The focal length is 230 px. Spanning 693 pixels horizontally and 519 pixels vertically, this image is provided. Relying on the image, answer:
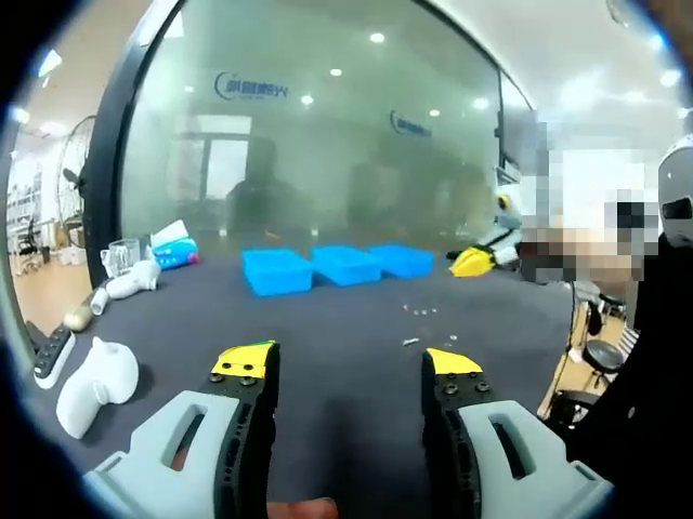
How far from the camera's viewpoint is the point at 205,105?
1.519ft

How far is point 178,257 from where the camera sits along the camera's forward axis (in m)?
0.445

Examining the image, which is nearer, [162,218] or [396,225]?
[162,218]

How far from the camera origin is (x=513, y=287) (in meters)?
0.535

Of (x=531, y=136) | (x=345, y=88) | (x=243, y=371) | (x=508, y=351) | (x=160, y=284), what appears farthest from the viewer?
(x=531, y=136)

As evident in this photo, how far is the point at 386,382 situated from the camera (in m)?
0.208

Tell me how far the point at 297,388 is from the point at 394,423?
3.80 inches

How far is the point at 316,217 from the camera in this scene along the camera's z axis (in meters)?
0.733

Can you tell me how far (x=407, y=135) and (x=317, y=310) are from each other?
2.590 feet

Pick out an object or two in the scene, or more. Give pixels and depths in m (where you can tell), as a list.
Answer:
- remote (50, 355)
- packet (171, 240): 0.442 m
- dark table (325, 324): 0.318 m

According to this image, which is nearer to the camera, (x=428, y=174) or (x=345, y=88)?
(x=345, y=88)

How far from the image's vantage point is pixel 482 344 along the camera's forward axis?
0.272 meters

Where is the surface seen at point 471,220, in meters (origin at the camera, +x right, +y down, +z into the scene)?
(0.666, -0.177, 1.170)

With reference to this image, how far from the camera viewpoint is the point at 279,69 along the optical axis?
53.7 centimetres

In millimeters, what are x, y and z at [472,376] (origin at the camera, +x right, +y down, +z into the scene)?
(47, 50, 72)

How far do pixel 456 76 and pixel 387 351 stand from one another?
1371 mm

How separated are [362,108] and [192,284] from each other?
2.499 ft

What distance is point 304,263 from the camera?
452mm
